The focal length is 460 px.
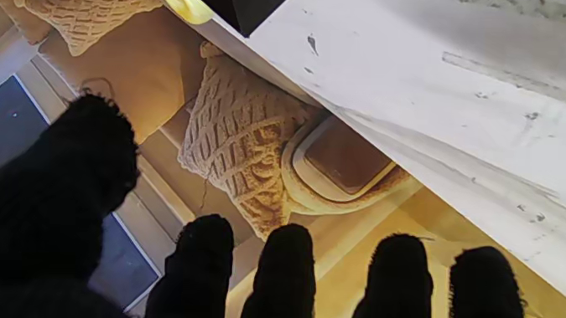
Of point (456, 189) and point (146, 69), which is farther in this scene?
point (146, 69)

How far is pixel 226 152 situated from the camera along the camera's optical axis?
23.56 inches

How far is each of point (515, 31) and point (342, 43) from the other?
149 mm

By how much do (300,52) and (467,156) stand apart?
0.169 metres

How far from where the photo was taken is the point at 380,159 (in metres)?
0.555

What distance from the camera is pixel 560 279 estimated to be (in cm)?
38.1

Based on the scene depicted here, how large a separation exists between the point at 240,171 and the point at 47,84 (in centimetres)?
39.3

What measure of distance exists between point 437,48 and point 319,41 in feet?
0.410

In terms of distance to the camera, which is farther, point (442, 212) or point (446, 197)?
point (442, 212)

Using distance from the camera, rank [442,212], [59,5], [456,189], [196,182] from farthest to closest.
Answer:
[59,5] → [196,182] → [442,212] → [456,189]

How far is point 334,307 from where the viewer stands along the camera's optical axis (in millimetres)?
489

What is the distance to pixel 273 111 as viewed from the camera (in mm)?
617

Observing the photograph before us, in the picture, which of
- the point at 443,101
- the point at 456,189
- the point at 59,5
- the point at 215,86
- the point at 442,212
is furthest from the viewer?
the point at 59,5

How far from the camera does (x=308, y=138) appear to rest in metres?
0.587

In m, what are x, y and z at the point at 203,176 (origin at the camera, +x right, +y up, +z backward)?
(-0.105, -0.023, -0.590)

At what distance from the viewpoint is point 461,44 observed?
0.241 metres

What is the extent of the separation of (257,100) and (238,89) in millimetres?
35

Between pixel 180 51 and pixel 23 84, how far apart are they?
286mm

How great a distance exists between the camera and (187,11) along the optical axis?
44.8cm

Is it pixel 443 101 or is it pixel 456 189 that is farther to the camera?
pixel 456 189

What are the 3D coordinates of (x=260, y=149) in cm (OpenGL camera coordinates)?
(-3.1, 1.3, -59.2)

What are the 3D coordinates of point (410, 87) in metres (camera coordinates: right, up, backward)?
(0.084, 0.048, -0.318)

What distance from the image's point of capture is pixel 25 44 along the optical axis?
782 mm
